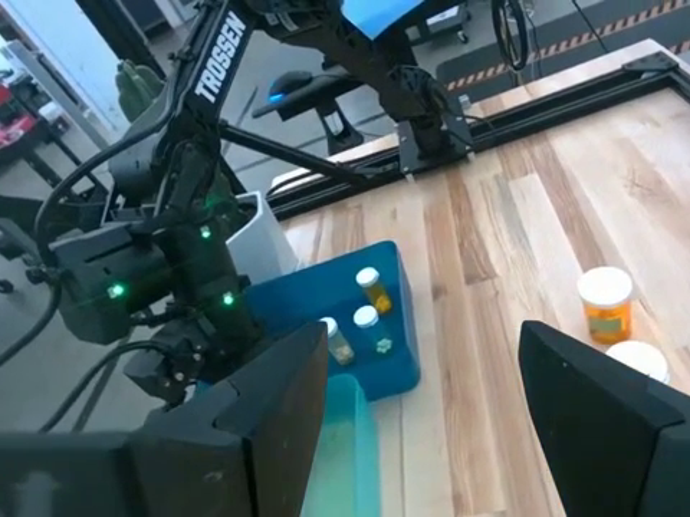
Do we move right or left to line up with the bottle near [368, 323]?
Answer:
Confirmed: left.
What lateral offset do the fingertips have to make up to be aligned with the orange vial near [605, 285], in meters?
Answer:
For the orange vial near [605, 285]: 0.193 metres to the right.
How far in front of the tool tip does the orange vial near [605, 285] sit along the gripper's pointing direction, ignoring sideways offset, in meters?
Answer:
0.288 metres ahead.
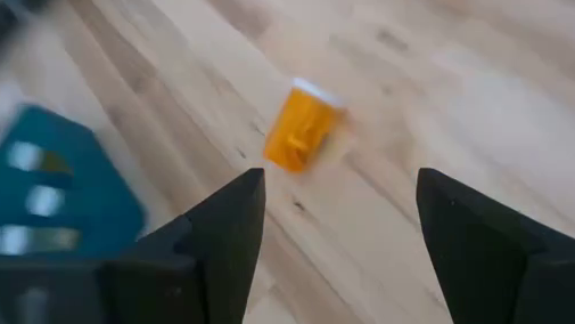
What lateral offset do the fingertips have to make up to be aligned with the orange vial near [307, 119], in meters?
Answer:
For the orange vial near [307, 119]: 0.009 metres to the left.
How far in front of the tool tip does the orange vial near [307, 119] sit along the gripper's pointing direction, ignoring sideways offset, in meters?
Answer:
0.193 metres ahead.
